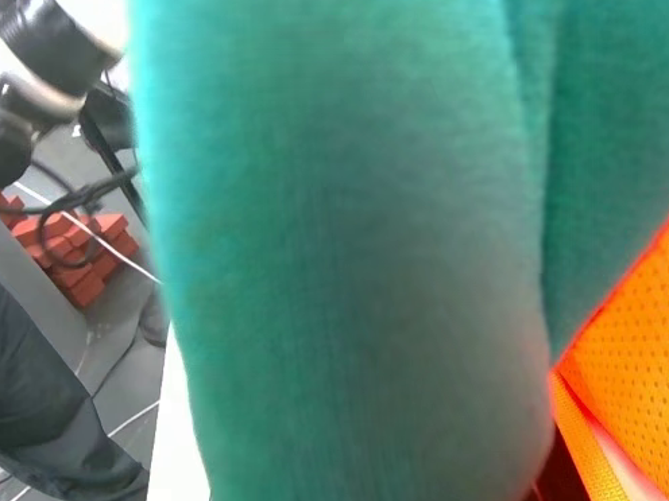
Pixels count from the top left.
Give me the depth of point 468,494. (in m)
0.056
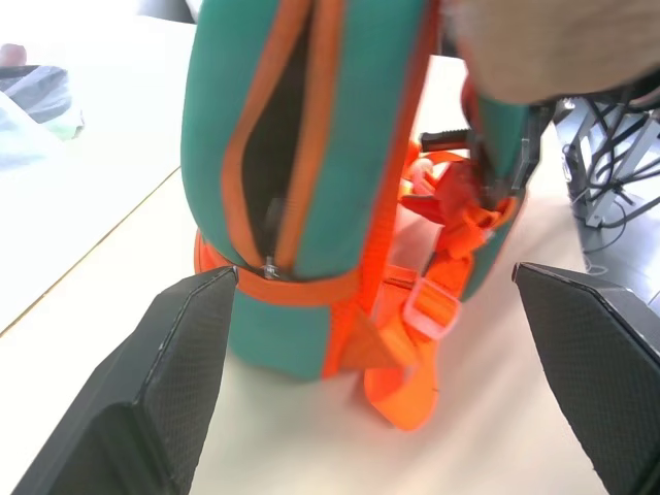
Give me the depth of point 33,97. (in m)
0.459
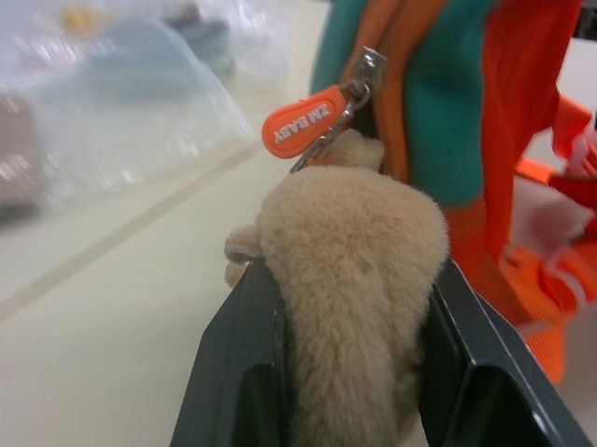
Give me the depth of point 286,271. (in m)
0.068
